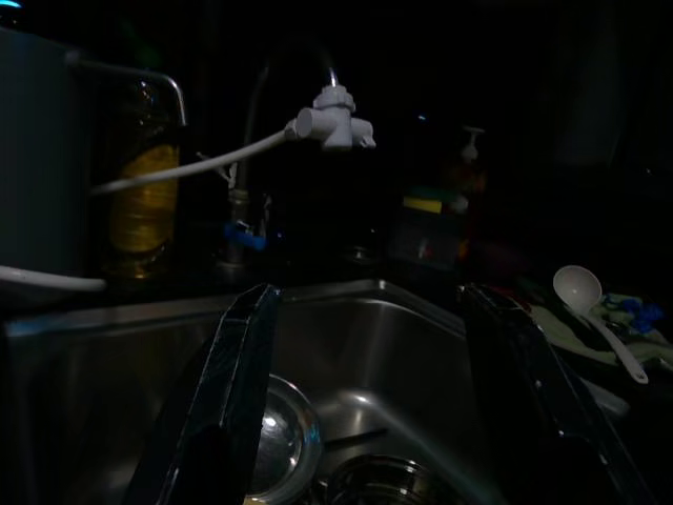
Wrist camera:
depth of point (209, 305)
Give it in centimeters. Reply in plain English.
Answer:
The distance between the lens and point (209, 305) is 51.7 cm.
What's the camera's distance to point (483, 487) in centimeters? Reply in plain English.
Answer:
In camera coordinates, point (483, 487) has a depth of 53.0 cm.
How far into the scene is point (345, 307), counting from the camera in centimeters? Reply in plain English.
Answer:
The camera sees point (345, 307) at a depth of 63.2 cm.
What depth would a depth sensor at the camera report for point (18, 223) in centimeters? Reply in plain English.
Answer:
Along the camera's viewing axis, point (18, 223) is 36.4 cm out.
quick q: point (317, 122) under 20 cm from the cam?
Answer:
No.
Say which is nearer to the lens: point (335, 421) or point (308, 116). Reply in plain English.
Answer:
Looking at point (335, 421) and point (308, 116), the camera sits closer to point (308, 116).
